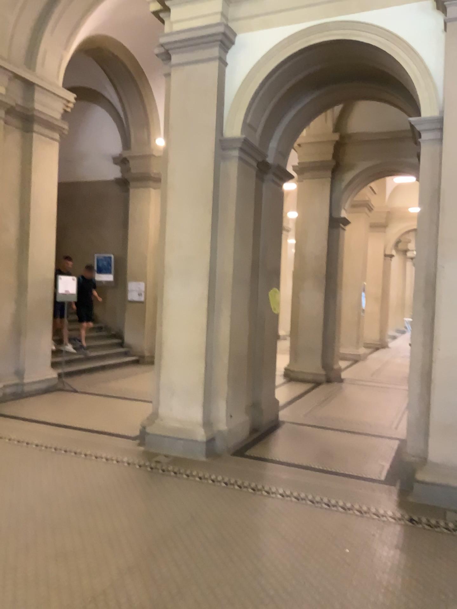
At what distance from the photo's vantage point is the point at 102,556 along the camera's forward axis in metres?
3.06

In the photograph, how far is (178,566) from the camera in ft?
9.86

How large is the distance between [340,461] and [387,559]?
172 cm

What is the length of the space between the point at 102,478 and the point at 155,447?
0.77 meters

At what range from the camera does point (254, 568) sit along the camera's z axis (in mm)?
3016

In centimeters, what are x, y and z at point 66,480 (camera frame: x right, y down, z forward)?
(-132, 150, 418)

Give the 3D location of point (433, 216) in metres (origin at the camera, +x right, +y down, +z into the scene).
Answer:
(1.77, -0.70, 4.40)

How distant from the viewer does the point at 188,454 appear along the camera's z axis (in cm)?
487

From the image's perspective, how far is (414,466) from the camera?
432 cm

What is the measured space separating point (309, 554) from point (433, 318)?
7.30ft

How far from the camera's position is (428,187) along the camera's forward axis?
4434mm

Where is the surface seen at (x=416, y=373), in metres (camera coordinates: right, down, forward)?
(1.66, 0.66, 4.48)

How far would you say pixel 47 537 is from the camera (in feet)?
10.7

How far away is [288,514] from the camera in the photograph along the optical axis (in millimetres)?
3766

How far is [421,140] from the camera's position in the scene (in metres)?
4.46
